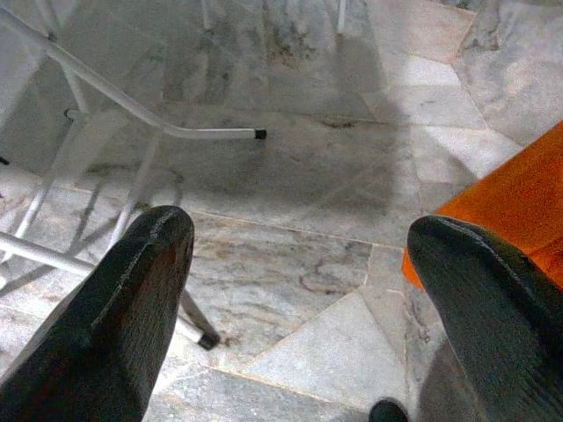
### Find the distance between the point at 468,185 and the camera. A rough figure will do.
Its depth is about 76 centimetres.

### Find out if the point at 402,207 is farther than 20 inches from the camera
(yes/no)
yes

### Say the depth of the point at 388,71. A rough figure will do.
That's 90 centimetres.

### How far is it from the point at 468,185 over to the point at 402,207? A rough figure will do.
Estimated: 15 centimetres.

